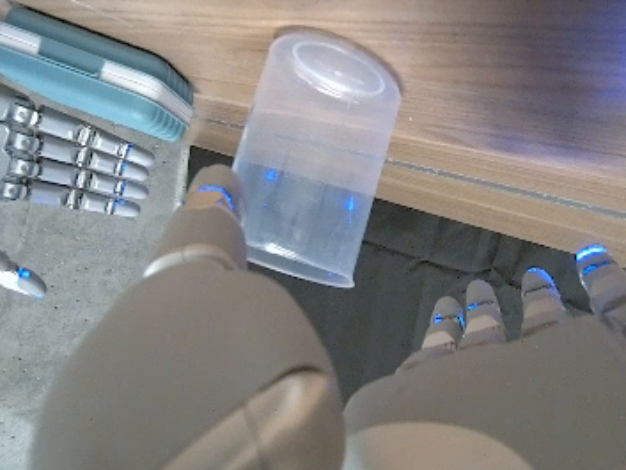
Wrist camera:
[INFO] the surface at x=346, y=171 ↔ the surface at x=284, y=84 distance: 4.3 centimeters
[INFO] lens-to-surface at x=6, y=398 distance: 81.9 centimeters
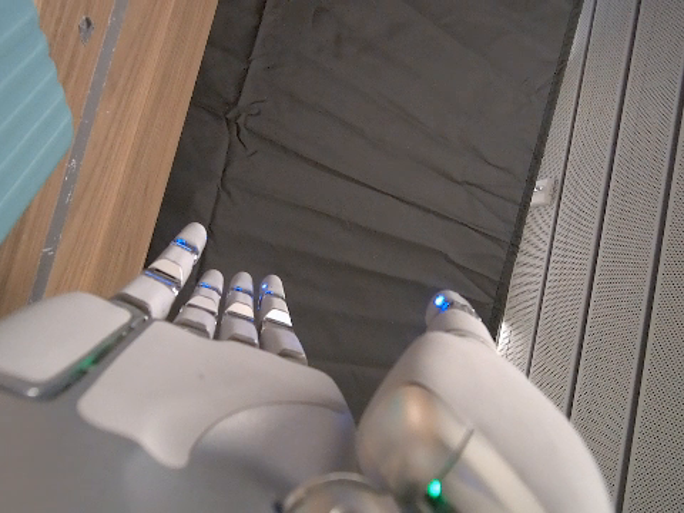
[INFO] the surface at x=288, y=151 ↔ the surface at x=627, y=459 distance: 139.4 centimeters
[INFO] lens-to-surface at x=2, y=106 distance: 9.2 centimeters
